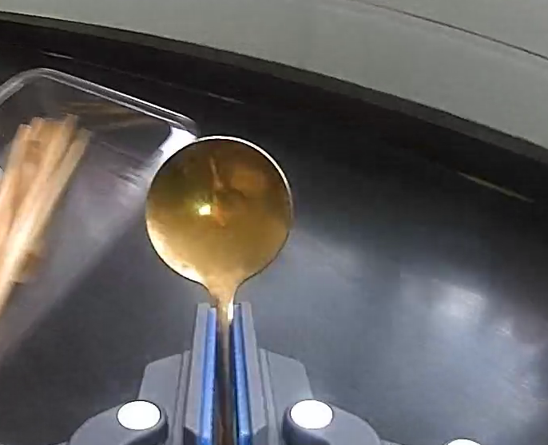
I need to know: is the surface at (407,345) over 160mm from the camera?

yes

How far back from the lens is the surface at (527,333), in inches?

That's 11.4in.

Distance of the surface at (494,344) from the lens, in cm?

Looks like 28.6cm.

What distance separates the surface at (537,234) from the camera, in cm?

Depth: 33.8cm.

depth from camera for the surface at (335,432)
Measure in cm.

That's 7.7cm.

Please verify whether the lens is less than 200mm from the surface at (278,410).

yes

